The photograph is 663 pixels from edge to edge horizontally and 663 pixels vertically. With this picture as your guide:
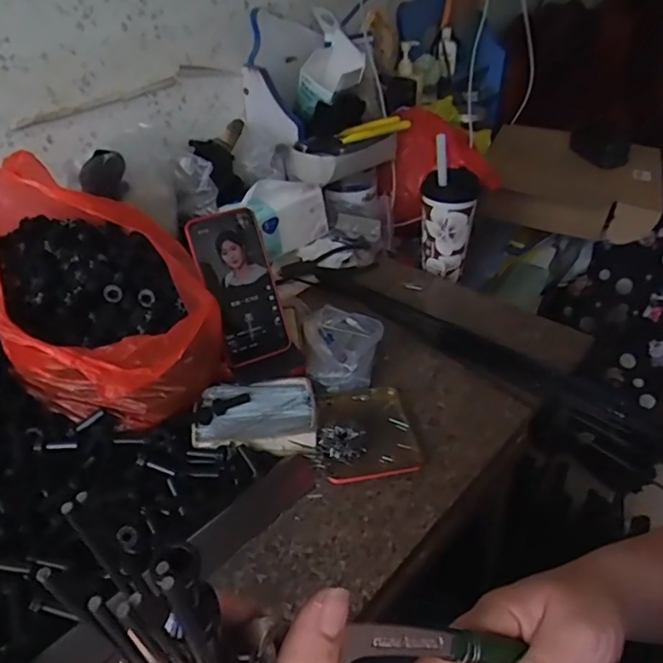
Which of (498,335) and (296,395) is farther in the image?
(498,335)

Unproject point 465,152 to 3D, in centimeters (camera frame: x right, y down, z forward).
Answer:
(23.1, -30.8, 95.9)

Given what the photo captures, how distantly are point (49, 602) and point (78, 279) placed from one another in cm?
29.9

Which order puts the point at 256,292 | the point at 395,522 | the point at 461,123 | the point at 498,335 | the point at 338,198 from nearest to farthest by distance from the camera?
the point at 395,522 < the point at 256,292 < the point at 498,335 < the point at 338,198 < the point at 461,123

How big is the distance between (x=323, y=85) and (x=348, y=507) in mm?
733

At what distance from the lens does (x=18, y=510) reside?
1.583 feet

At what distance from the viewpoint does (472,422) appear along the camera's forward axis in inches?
24.30

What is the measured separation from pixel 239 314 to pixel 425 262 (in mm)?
401

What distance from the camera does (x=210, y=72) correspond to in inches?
35.50

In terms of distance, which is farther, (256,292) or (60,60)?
(60,60)

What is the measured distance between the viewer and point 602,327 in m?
1.35

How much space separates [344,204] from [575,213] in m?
0.44

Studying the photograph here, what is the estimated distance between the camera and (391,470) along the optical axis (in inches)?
22.17

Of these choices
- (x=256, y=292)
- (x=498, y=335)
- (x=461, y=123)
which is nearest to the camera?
(x=256, y=292)

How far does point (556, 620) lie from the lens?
257mm

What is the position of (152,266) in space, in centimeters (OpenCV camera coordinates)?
(-20.1, -7.3, 62.5)

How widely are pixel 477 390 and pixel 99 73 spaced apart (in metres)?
0.66

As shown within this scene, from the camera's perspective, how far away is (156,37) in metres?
0.82

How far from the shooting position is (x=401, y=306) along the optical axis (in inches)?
30.37

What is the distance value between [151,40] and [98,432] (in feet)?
1.96

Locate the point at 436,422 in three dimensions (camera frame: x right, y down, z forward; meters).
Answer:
(0.117, 0.101, 0.618)

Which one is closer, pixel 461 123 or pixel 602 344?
pixel 461 123

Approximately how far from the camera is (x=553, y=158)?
115.8cm
